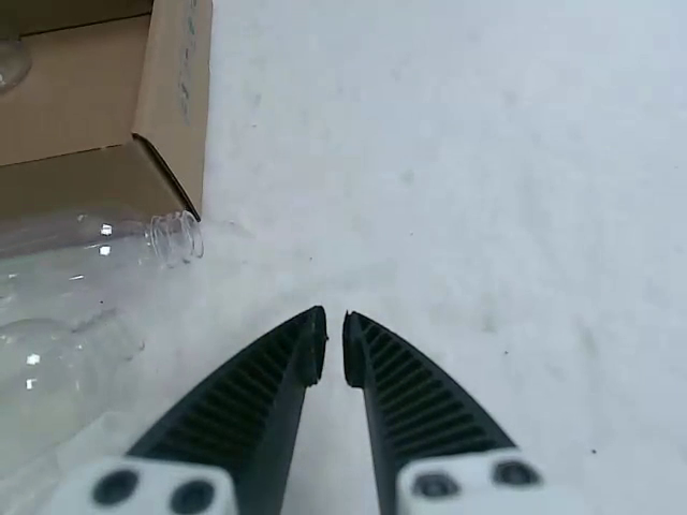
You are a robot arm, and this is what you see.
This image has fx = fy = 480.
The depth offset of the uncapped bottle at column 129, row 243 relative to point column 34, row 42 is -92 mm.
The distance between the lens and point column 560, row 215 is 229 mm.
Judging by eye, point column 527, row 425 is 180 mm from the camera.
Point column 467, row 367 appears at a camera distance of 192 mm.
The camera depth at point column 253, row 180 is 247 mm.
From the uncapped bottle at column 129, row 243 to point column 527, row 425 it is 189 mm.
